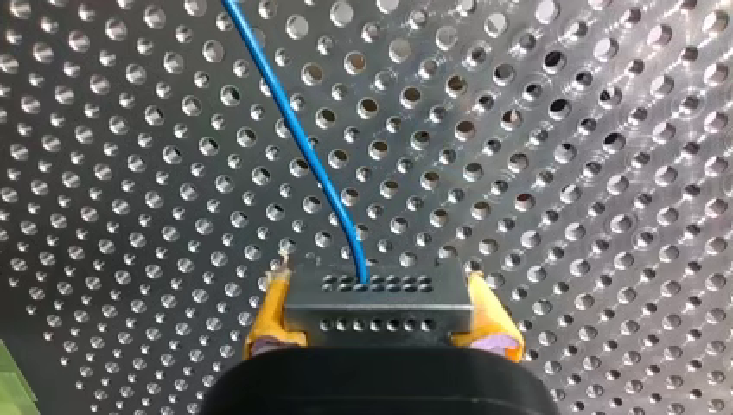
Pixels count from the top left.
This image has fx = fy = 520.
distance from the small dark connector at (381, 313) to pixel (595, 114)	0.161 meters
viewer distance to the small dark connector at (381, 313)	0.109 meters
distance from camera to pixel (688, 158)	0.226 meters
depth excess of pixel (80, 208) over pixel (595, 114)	0.055 meters
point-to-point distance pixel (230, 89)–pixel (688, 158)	0.205 meters
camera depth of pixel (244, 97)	0.239 meters
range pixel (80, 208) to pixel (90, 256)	0.030 meters
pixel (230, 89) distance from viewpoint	0.239 meters
